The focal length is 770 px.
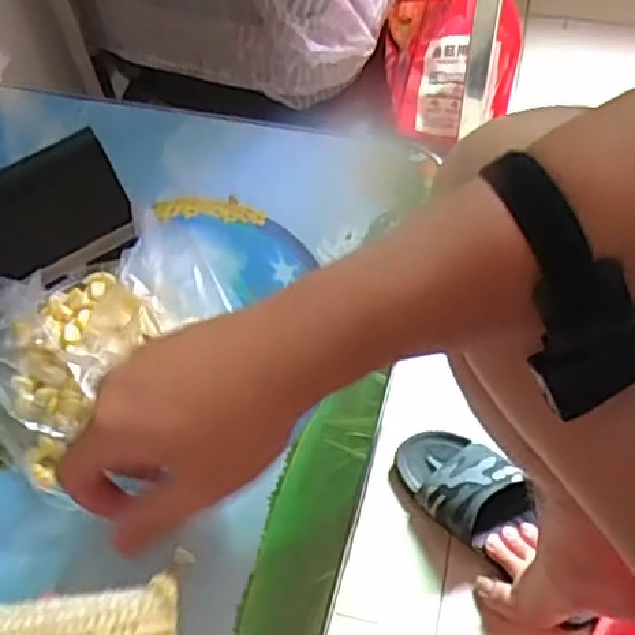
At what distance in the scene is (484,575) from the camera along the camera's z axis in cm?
84.6

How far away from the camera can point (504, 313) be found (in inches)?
12.47

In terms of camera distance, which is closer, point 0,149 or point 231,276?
point 231,276

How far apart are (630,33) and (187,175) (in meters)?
1.20

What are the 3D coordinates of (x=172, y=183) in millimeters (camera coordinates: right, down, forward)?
(-98, -91, 519)

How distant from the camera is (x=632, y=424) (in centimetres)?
37.9

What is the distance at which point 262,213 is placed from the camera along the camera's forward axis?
0.50m

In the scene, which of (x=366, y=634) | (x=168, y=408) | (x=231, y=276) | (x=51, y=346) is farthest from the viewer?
(x=366, y=634)

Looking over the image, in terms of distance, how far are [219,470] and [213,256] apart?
0.20 meters

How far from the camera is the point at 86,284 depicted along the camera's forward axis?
472 mm

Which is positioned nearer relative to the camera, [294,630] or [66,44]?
[294,630]

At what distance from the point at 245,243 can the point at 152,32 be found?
53.6 cm

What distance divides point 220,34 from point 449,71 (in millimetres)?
287

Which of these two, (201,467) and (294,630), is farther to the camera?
(294,630)

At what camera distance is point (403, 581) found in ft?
2.80

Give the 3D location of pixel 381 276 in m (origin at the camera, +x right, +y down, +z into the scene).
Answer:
(0.025, -0.016, 0.303)

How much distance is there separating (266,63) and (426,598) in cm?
61.6

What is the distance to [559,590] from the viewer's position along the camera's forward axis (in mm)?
682

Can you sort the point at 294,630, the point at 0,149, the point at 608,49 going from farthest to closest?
1. the point at 608,49
2. the point at 0,149
3. the point at 294,630

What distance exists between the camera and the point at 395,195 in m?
0.50

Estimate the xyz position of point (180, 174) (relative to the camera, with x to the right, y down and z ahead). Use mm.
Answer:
(-94, -98, 524)

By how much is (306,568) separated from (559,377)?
15.3cm

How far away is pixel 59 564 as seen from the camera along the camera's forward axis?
0.39 metres
